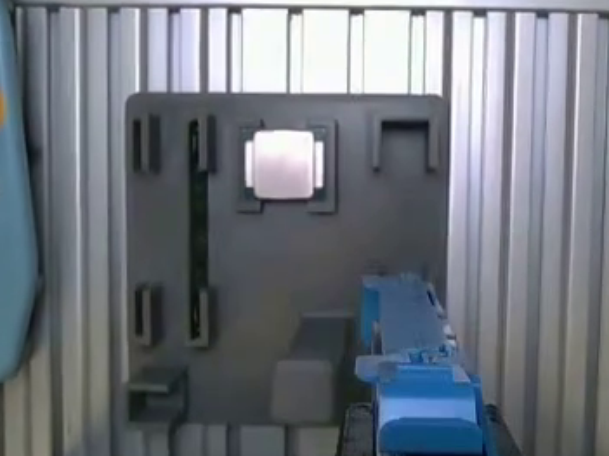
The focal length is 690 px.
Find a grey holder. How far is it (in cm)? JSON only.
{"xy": [269, 200], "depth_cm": 43.9}
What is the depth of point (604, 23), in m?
0.440
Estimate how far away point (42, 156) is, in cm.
44.5
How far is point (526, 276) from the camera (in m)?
0.444
